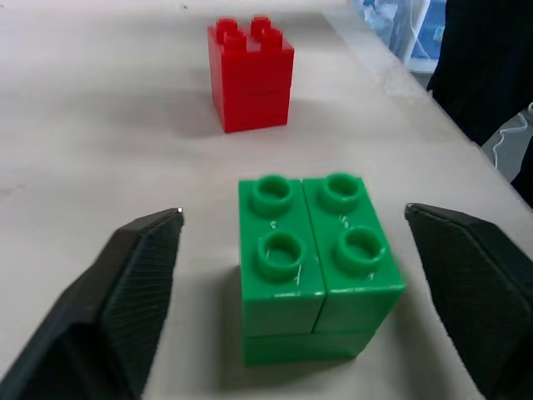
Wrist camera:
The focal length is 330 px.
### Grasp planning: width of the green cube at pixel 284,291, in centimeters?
1.7

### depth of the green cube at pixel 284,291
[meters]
0.067

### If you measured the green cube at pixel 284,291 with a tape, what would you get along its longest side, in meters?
0.038

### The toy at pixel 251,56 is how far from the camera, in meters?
0.136

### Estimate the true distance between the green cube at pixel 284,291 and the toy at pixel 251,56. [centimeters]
10.5

